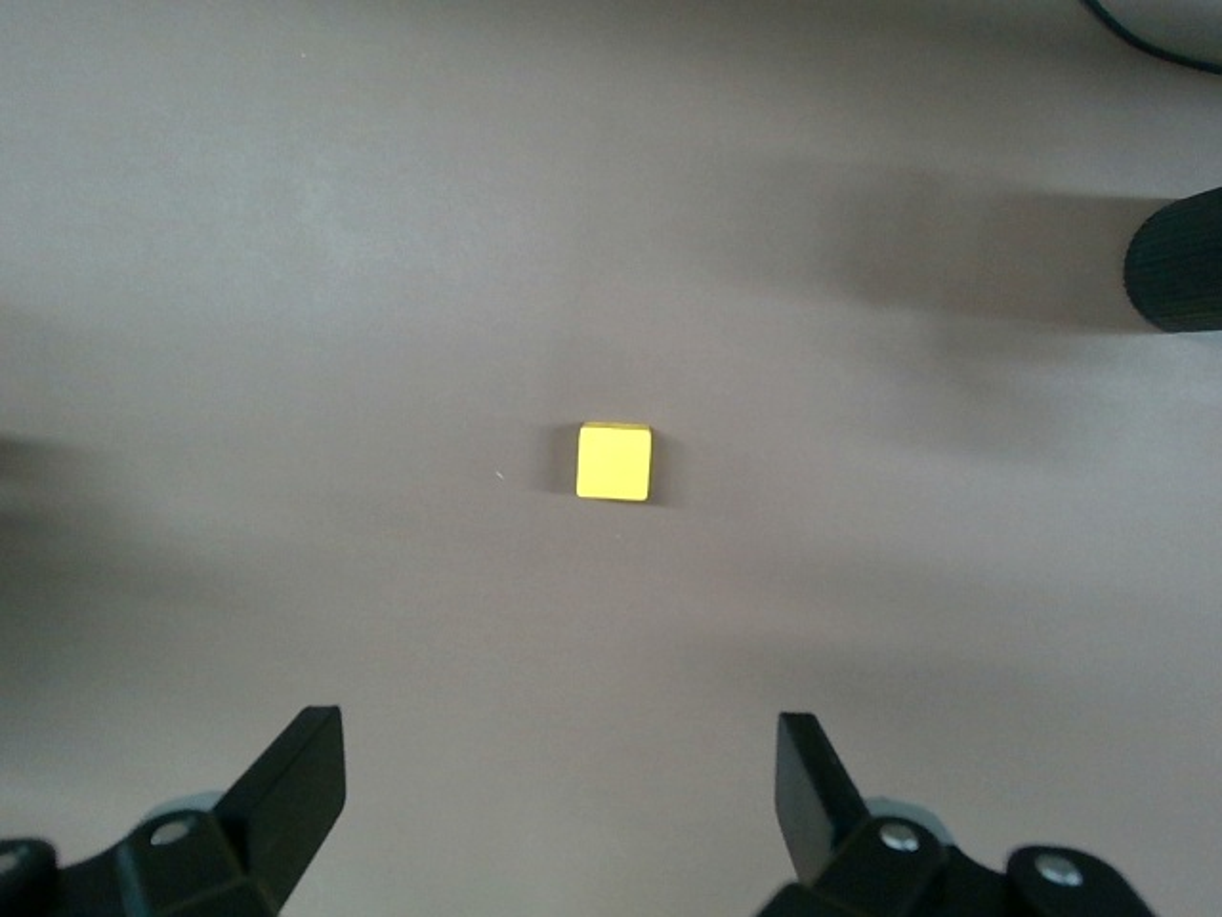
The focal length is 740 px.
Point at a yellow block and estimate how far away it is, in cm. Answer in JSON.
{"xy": [613, 449], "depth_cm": 51.3}
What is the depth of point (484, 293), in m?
0.552
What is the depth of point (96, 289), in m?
0.558
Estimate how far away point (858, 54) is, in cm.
52.3
